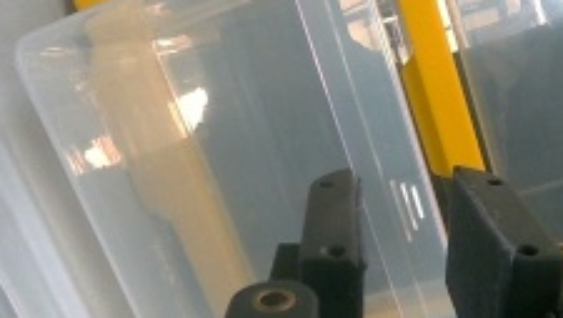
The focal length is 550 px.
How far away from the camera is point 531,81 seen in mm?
170

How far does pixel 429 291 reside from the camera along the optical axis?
9.1 cm

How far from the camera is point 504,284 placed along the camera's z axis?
0.070m

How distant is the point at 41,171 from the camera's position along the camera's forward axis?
165mm

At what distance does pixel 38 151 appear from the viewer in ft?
0.550

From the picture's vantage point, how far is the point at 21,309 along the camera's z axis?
0.146m

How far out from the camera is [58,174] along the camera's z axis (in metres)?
0.173

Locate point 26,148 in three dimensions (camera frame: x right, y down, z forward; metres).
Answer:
(-0.070, -0.002, 0.162)

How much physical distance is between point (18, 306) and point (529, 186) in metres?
0.156

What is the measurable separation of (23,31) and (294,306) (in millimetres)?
147

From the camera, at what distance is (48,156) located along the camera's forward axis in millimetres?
171

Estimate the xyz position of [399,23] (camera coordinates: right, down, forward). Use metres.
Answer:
(0.038, -0.043, 0.173)

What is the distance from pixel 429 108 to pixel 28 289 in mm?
128

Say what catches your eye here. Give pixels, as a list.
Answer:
- clear plastic drawer (201,143)

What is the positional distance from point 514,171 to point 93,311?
141 mm
